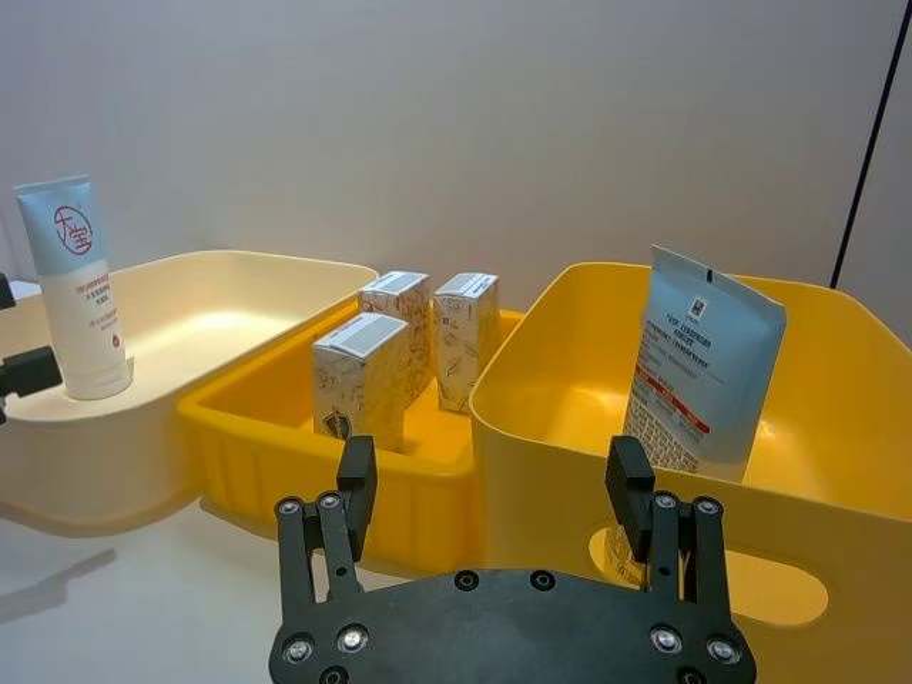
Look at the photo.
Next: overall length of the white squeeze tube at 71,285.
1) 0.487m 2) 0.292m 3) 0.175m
3) 0.175m
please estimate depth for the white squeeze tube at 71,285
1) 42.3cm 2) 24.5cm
1) 42.3cm
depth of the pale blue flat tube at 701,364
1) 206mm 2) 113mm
1) 206mm
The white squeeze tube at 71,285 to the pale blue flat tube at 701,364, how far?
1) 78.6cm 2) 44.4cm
2) 44.4cm
